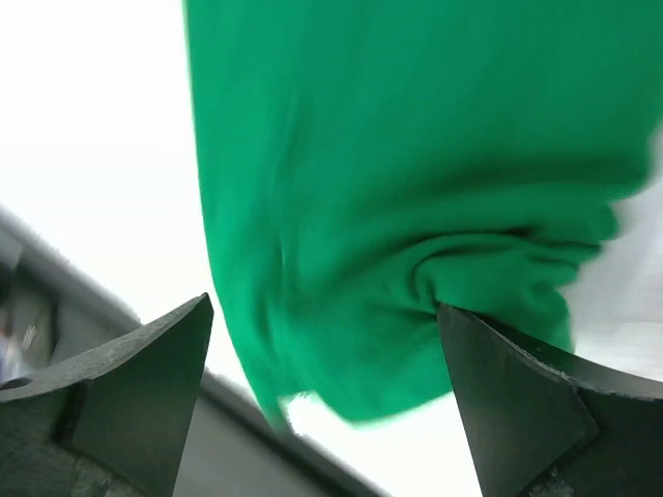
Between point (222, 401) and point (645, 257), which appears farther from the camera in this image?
point (222, 401)

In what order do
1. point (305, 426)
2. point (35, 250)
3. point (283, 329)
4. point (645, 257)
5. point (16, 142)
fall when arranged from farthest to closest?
point (35, 250), point (16, 142), point (305, 426), point (283, 329), point (645, 257)

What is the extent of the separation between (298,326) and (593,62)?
133mm

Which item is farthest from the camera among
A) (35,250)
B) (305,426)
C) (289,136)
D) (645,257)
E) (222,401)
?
(35,250)

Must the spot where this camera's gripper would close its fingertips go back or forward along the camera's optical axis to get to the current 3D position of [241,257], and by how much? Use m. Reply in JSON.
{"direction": "forward", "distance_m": 0.032}

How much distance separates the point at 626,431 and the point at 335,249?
10.6 cm

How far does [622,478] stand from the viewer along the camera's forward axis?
61 millimetres

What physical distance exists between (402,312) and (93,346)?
0.247m

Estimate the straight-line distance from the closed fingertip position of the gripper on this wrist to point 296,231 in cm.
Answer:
3.2

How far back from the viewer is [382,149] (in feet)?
0.442

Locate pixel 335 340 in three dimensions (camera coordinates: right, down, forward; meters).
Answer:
(0.002, 0.037, 0.164)

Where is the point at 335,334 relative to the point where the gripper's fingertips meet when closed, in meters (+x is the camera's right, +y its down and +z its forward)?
(0.004, 0.014, 0.014)

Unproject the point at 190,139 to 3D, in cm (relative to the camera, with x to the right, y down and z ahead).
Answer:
(-6.5, -5.2, 18.9)

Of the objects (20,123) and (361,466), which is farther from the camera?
(20,123)

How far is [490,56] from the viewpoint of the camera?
4.43 inches

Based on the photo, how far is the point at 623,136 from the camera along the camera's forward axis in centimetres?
10.7

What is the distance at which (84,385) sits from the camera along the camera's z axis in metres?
0.074

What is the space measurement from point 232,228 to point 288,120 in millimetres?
57

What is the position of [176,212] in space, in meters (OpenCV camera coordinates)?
(-0.079, -0.019, 0.209)

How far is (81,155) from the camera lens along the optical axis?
23.3 centimetres

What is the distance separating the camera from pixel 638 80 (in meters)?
0.102

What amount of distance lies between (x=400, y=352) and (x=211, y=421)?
0.149 metres

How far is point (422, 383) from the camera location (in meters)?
0.155

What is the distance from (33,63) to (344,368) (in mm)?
242

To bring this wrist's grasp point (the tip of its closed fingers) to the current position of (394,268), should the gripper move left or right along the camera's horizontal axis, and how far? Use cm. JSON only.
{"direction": "right", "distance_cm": 2.5}

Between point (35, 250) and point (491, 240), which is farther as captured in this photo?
point (35, 250)

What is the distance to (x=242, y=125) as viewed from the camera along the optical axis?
0.523 ft
